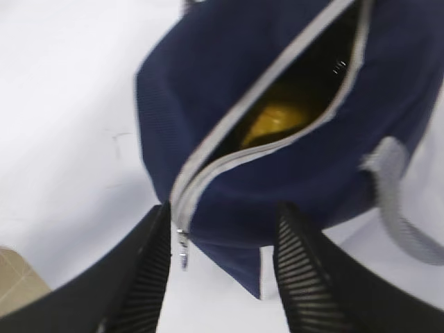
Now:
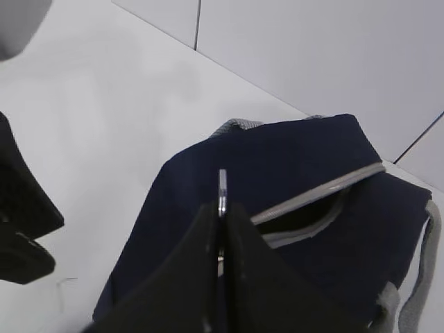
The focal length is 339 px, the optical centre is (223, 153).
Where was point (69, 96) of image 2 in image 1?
out of view
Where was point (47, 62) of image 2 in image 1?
out of view
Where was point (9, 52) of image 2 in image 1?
out of view
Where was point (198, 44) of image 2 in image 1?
out of view
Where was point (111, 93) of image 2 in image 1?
out of view
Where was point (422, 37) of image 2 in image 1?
out of view
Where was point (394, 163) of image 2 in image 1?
out of view
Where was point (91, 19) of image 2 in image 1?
out of view
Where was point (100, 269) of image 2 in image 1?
hidden
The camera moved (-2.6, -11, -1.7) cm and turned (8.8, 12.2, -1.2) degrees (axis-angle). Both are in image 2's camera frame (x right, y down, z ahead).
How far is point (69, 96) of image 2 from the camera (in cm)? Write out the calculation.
Match in image 1: out of view, so can't triangulate
Estimated depth ≈ 55.5 cm
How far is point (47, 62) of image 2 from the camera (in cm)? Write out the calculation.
Match in image 1: out of view, so can't triangulate
Estimated depth ≈ 58.6 cm
